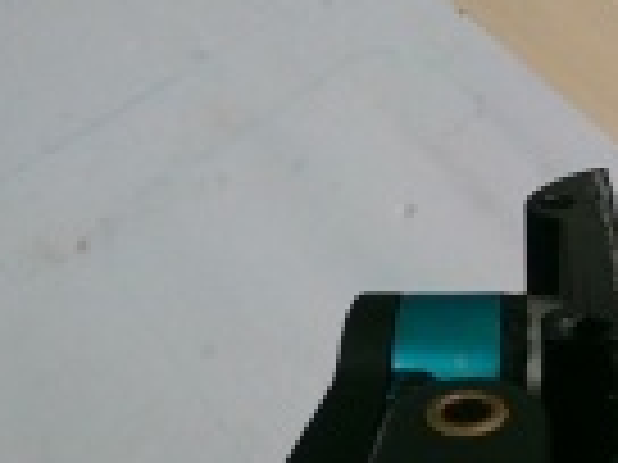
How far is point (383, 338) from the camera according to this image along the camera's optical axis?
9.0 centimetres

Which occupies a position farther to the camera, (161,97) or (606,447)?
(161,97)

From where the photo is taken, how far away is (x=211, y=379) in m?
0.413

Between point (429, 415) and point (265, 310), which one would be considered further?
point (265, 310)

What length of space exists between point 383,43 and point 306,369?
0.179m

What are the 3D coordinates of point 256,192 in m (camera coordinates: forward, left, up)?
(0.460, 0.021, 0.017)

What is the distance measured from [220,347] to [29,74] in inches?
7.88

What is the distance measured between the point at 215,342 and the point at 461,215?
0.114 metres

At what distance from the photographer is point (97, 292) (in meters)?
0.451

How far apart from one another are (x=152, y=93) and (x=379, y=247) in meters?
0.153

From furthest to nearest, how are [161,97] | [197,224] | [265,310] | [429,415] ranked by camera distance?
[161,97], [197,224], [265,310], [429,415]

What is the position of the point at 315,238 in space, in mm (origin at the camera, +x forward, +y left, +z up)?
(439, -5, -3)

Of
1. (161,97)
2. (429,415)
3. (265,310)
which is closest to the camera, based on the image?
(429,415)

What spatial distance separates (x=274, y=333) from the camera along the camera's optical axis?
1.370 feet

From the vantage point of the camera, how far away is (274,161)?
46.9 centimetres

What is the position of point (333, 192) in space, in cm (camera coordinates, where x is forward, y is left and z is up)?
(45.0, -1.3, 1.7)

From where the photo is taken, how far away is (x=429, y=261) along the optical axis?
41.8cm

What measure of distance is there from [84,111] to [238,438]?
199 millimetres

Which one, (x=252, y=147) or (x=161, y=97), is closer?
(x=252, y=147)

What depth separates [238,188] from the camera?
18.31 inches

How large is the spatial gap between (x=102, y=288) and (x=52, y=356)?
34 millimetres

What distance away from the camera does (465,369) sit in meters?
0.086

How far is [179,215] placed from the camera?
1.523 feet
